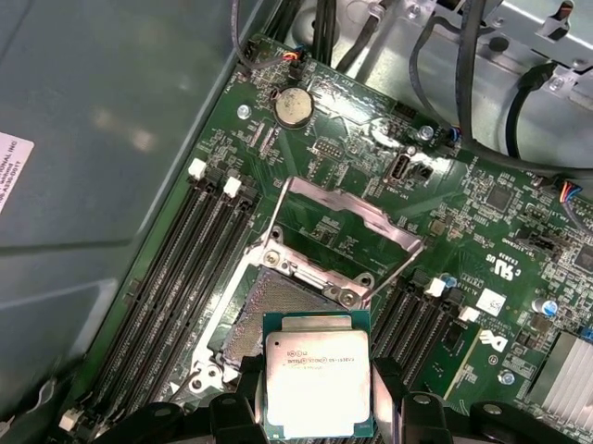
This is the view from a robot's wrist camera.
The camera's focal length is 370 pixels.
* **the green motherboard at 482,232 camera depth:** 19.9 centimeters
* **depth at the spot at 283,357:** 14.5 centimeters
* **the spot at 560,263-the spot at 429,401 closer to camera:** The spot at 429,401
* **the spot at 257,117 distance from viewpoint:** 20.3 centimeters
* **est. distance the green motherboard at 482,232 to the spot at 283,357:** 12.9 centimeters
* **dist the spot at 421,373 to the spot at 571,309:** 8.9 centimeters
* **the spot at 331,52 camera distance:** 21.3 centimeters
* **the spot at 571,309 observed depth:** 19.8 centimeters
